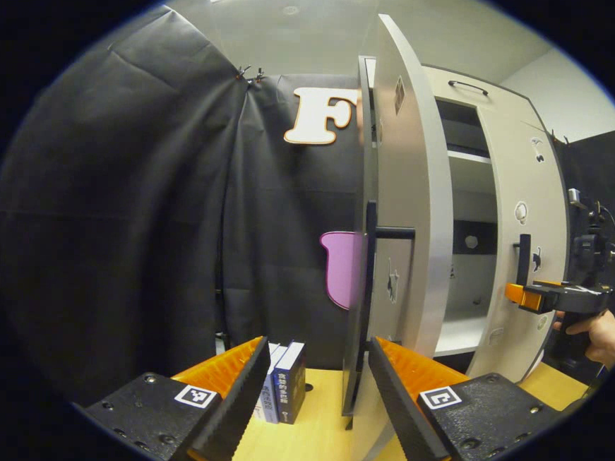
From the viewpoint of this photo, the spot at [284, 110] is 70.9 cm away.
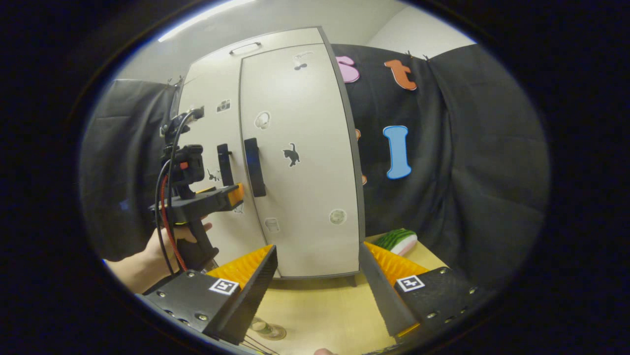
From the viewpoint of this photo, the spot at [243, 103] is 33.4 cm away.
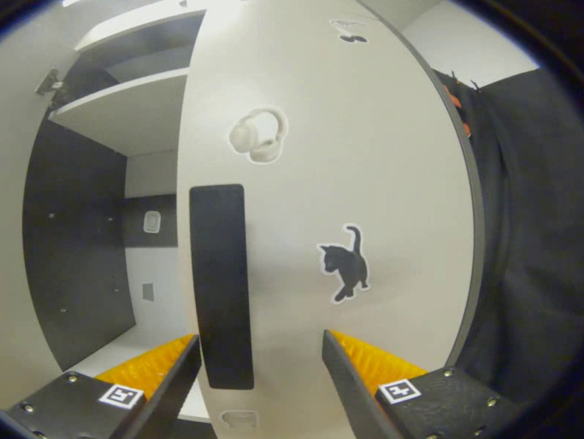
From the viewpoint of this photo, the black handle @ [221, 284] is 12.4 cm away.
